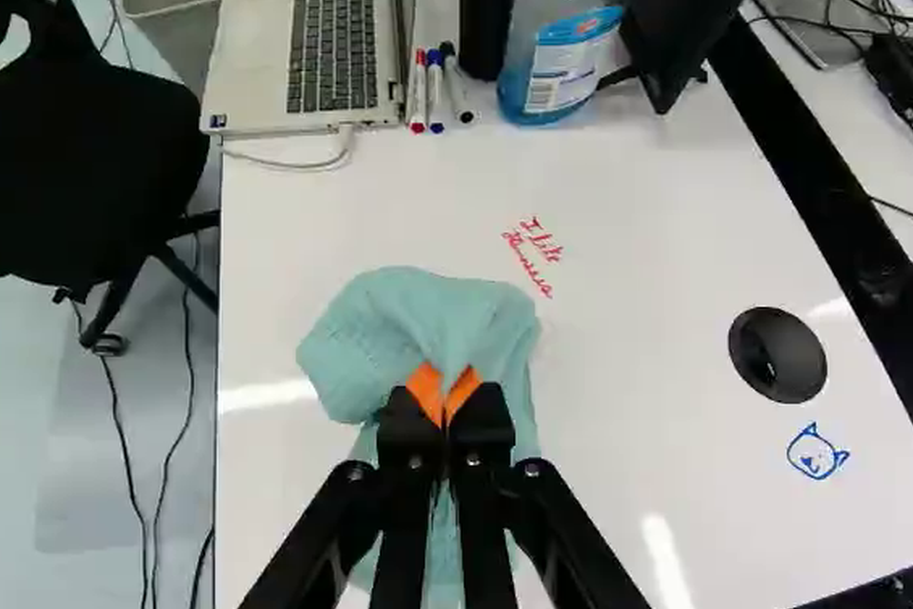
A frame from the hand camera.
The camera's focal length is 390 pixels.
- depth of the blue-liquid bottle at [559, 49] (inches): 14.2
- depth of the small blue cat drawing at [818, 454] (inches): 12.6
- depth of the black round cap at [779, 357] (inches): 13.8
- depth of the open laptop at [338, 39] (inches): 18.9
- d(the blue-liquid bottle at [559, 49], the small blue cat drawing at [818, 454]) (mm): 423
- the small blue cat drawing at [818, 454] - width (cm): 4.1
